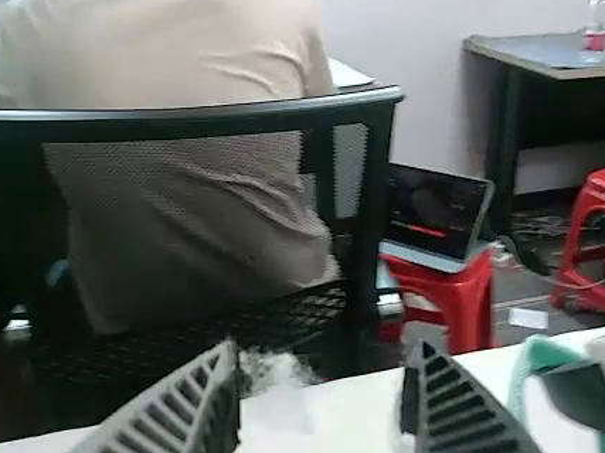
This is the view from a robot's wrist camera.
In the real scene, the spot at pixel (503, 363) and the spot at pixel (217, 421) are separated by 44.6 centimeters, point to point.
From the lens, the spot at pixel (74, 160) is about 59.9 centimeters away.
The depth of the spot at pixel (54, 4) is 62.3 centimeters.
